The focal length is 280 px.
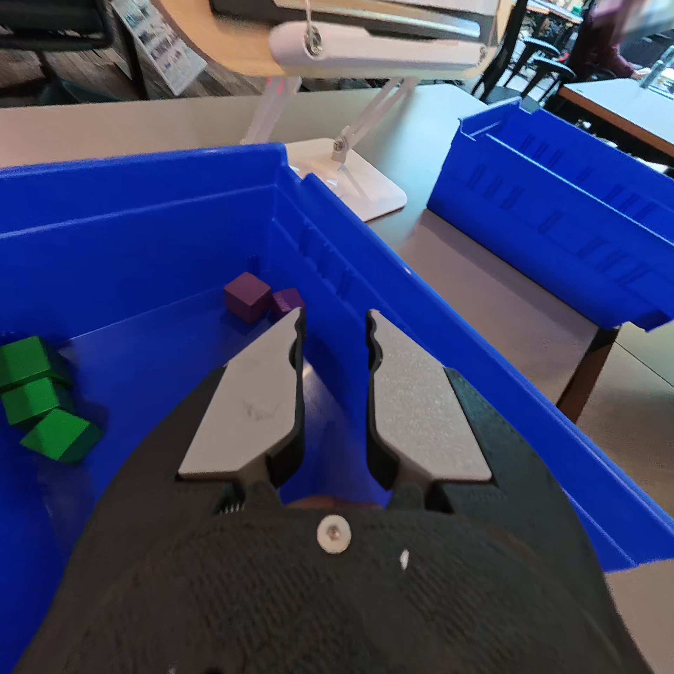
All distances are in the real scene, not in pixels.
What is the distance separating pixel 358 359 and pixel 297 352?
110mm

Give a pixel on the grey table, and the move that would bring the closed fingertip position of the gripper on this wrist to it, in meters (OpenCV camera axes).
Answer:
[474, 284], offset (0.157, -0.045, 0.169)

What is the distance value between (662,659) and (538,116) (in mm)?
566

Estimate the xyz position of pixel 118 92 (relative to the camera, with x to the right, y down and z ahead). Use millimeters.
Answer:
(-1359, -1522, 1758)

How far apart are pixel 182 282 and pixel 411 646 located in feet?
0.761

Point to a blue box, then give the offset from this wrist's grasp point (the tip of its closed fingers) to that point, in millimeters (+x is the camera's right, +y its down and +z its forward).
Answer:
[153,226], offset (-112, -53, 21)

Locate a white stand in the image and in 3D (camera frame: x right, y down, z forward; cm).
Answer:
(357, 182), at (2.7, -20.4, 37.4)

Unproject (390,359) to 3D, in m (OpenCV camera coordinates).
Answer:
(0.018, 0.008, 0.097)

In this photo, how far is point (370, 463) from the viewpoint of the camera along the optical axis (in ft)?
0.258

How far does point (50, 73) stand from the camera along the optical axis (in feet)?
4.134

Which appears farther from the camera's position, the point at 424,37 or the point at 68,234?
the point at 424,37

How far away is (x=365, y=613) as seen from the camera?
41 millimetres

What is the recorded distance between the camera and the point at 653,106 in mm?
1588

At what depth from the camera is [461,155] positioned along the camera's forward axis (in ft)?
1.040

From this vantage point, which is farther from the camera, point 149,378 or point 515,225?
point 515,225

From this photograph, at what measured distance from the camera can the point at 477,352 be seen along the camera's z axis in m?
0.137

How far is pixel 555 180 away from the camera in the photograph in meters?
0.275

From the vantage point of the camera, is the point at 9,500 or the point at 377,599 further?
the point at 9,500

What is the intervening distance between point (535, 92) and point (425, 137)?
14.498ft

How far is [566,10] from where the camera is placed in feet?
13.474
